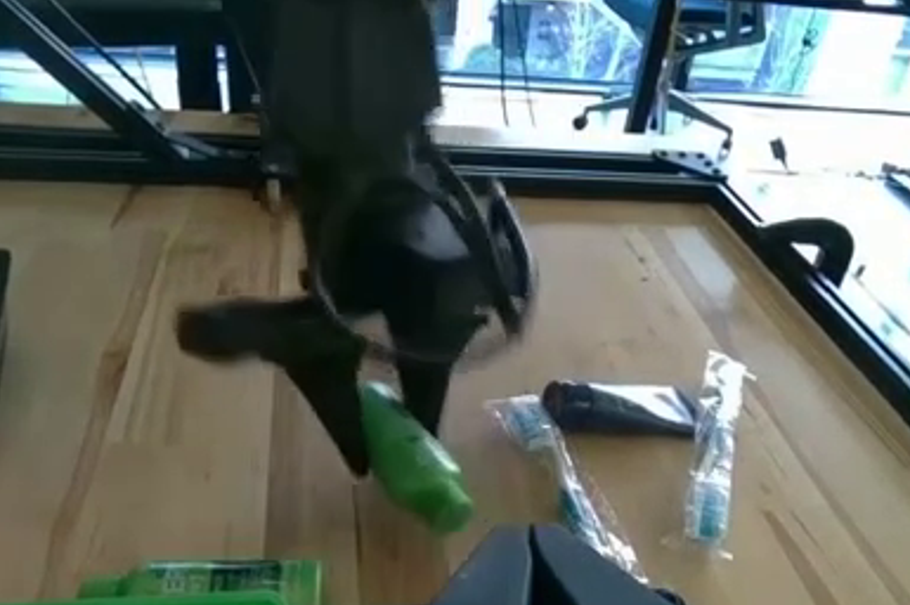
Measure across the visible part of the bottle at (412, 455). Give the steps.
Real span: about 3.3 cm
Edge pixels: (380, 483), (433, 438)
Span in the image = sqrt((433 - 380)^2 + (483 - 438)^2) = 70 px
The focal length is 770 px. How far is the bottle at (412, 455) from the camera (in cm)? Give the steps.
Distance from the camera = focal length * real span / span in the image = 770 * 3.3 / 70 = 36.3 cm
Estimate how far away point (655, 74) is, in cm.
253.4
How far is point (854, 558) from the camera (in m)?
0.396
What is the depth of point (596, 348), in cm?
52.5
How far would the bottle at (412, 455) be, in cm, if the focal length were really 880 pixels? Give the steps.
Distance from the camera = focal length * real span / span in the image = 880 * 3.3 / 70 = 41.5 cm
